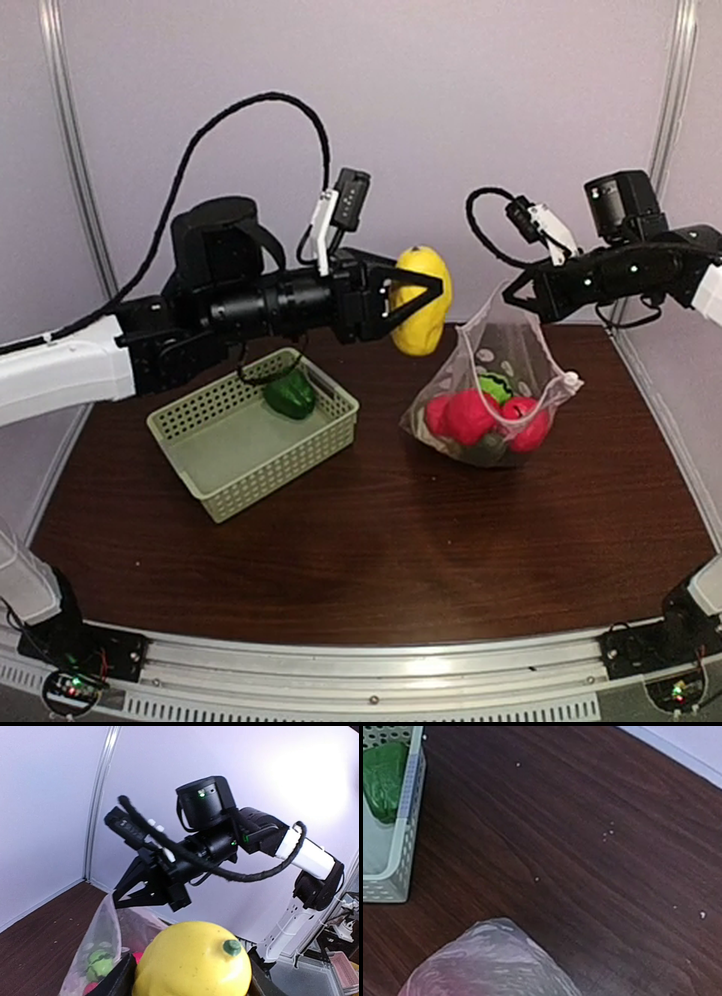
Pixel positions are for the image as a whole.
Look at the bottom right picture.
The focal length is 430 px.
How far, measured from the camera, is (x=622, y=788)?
501mm

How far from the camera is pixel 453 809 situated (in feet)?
1.604

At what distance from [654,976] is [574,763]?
270 mm

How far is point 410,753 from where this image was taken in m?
0.423

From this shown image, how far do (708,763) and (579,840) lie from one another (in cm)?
21.4

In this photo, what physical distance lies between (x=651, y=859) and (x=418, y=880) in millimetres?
253

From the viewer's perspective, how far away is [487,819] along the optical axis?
0.483 metres

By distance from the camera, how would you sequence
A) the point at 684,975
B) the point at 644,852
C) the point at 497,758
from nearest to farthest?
the point at 684,975 < the point at 644,852 < the point at 497,758

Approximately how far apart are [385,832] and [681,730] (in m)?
0.389

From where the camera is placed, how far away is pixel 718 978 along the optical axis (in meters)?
0.401

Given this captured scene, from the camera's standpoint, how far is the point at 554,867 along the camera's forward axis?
0.456 metres

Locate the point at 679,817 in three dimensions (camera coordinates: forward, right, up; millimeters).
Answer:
(484, 162, 49)

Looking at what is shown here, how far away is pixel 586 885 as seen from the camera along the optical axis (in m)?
0.448

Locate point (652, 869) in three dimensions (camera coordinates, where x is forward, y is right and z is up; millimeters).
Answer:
(455, 119, -10)

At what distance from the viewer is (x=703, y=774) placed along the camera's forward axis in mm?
513

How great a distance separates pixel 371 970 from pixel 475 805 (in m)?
0.219

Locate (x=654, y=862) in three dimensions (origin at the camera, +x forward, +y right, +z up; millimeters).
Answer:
(458, 123, -3)

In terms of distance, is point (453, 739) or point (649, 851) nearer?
point (649, 851)

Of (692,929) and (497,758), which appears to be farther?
(497,758)

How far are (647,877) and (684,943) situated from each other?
0.081 metres

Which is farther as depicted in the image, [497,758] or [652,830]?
[497,758]

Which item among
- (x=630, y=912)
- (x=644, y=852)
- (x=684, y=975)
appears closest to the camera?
(x=684, y=975)

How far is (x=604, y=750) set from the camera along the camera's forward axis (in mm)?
528
